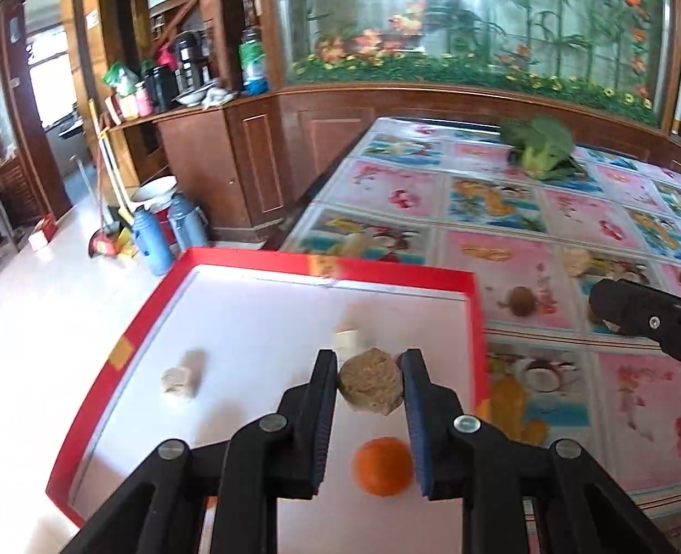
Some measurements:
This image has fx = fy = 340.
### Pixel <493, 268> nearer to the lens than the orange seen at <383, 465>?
nope

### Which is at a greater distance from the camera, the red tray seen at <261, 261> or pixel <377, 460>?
Probably the red tray seen at <261, 261>.

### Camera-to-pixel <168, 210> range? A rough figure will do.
Somewhere near 1.49 meters.

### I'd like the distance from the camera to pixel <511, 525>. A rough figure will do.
0.04 meters.

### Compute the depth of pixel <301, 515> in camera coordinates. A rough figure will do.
It's about 0.15 meters away.

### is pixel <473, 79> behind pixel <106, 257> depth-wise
nope

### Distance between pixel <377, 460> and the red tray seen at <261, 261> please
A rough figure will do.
About 0.20 meters apart.

